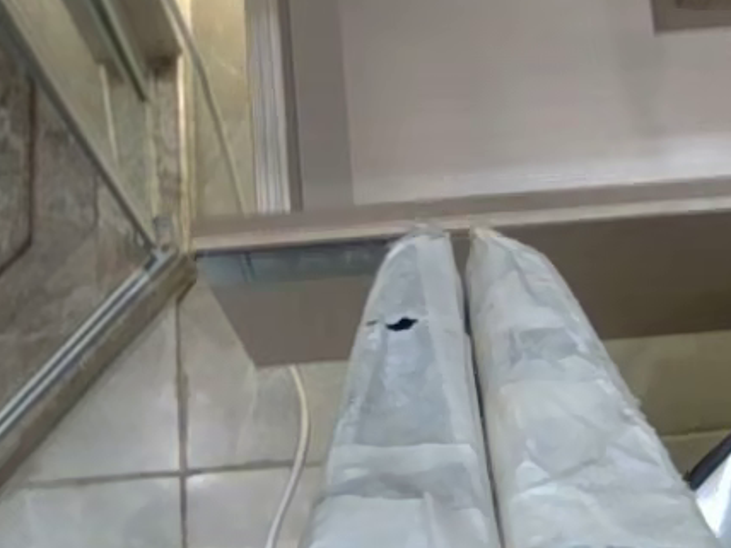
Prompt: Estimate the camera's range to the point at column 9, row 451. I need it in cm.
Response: 76.2cm

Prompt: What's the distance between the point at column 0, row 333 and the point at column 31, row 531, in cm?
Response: 14.3cm

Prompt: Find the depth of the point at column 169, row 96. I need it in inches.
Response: 33.4in

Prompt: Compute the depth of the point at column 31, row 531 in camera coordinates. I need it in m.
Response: 0.767m

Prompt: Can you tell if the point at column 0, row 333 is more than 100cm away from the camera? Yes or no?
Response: no

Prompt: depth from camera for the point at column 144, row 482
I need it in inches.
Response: 30.9in

